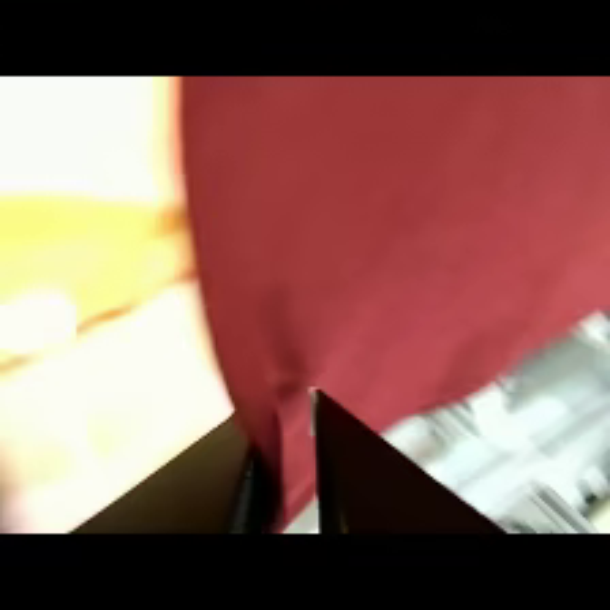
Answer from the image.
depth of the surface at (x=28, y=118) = 5 inches
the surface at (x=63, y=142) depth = 5 inches
